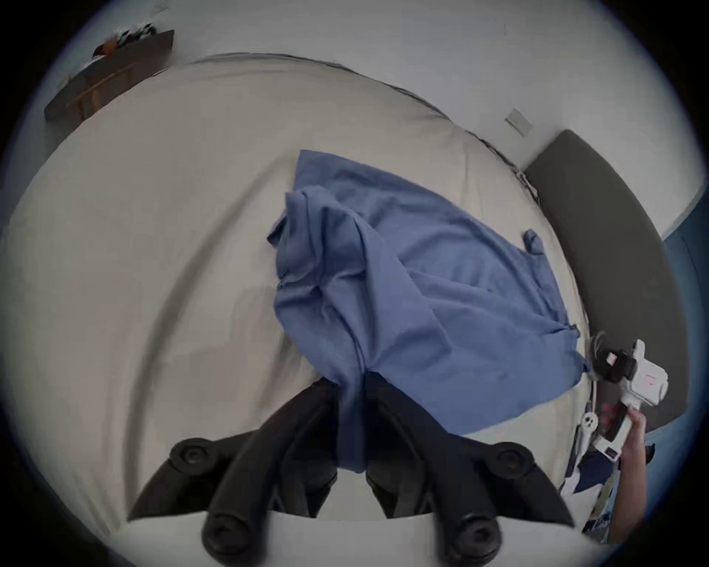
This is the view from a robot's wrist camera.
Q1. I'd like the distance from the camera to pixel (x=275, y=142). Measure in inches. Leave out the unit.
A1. 9

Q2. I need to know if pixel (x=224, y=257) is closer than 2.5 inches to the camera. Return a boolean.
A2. false

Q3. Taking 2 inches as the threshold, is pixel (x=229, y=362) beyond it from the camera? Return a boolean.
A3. true

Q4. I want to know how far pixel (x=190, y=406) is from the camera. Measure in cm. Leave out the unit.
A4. 9

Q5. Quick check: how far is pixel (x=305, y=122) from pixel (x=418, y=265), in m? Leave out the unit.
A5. 0.29

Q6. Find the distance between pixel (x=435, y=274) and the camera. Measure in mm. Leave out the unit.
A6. 198

